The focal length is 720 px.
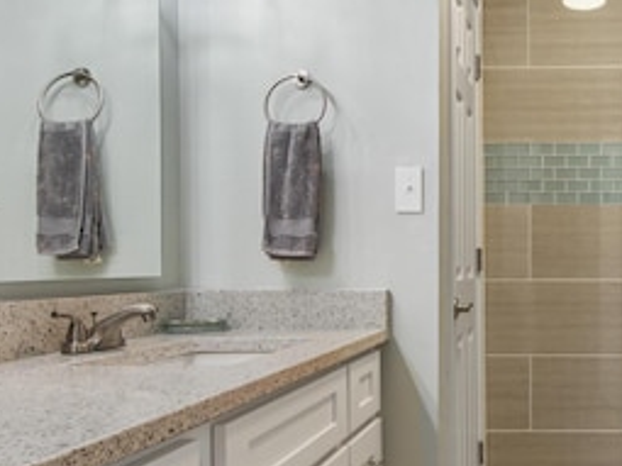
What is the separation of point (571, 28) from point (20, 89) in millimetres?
1999

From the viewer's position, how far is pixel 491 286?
277cm

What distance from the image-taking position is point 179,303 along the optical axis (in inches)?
79.5

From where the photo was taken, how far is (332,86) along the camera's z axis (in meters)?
1.95

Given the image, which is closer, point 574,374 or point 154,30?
point 154,30

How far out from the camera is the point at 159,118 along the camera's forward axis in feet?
6.52

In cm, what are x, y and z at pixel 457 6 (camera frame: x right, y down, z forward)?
(46, -71, 222)

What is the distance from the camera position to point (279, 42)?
6.56ft

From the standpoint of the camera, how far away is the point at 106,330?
166cm

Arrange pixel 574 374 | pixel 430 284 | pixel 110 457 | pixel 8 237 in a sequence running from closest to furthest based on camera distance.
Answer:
pixel 110 457, pixel 8 237, pixel 430 284, pixel 574 374

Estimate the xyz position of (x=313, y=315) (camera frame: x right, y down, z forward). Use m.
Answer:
(0.02, 0.22, 1.92)

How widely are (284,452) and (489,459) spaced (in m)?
1.73

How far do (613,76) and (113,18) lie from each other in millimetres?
1809

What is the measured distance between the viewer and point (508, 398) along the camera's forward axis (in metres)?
2.73

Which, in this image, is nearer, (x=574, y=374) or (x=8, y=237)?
(x=8, y=237)

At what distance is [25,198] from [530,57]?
75.9 inches

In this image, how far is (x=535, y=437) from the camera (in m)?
2.70

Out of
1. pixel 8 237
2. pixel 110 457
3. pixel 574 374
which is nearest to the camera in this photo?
pixel 110 457

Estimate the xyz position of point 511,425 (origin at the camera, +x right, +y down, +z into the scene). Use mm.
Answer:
(786, 765, 2724)

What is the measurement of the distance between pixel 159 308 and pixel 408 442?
0.71 metres

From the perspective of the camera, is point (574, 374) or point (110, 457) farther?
point (574, 374)

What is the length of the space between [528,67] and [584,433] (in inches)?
58.0

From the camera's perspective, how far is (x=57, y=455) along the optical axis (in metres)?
0.71
